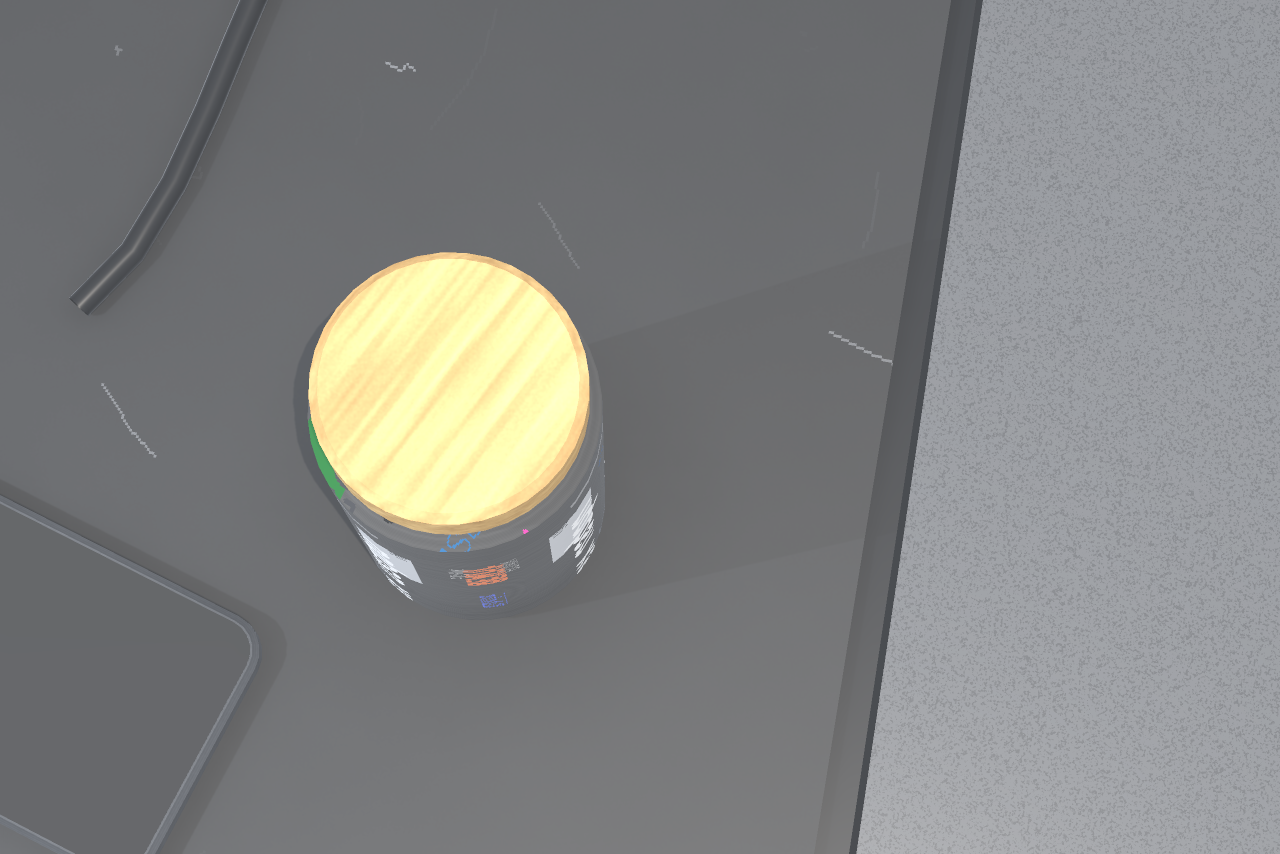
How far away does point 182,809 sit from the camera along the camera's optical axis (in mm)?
586

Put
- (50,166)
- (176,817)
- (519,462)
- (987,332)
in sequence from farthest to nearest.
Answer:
(987,332) → (50,166) → (176,817) → (519,462)

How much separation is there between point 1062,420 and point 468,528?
0.846 meters

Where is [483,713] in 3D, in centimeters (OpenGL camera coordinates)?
(-3.9, -7.2, -59.4)

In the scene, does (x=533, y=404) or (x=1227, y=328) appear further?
(x=1227, y=328)

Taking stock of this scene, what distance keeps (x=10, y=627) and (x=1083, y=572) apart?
30.99 inches

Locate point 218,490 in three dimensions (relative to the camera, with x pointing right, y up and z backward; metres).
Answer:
(-0.108, -0.016, -0.606)

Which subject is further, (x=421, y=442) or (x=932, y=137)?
(x=932, y=137)

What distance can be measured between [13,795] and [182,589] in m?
0.064

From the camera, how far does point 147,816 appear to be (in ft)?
1.902

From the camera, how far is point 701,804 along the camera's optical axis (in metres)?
0.589

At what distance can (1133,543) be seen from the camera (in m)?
1.274

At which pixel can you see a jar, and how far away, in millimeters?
[462,433], 482 millimeters

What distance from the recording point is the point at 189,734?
0.584 m

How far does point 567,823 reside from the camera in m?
0.588

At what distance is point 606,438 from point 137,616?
127 millimetres

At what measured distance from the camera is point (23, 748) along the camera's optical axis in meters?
0.583

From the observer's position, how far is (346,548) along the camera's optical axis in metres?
0.603
